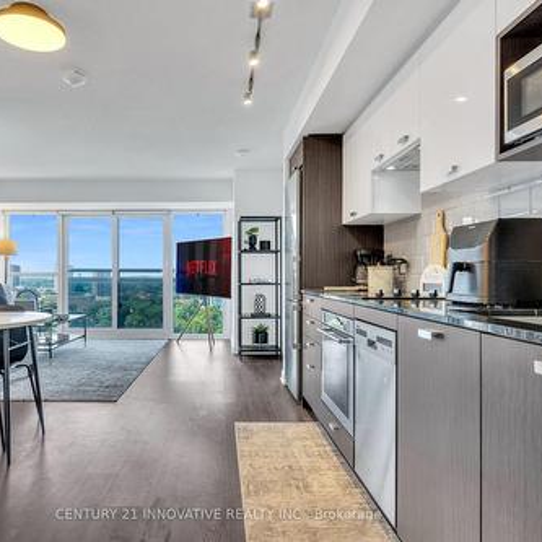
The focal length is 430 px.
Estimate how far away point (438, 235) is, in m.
2.580
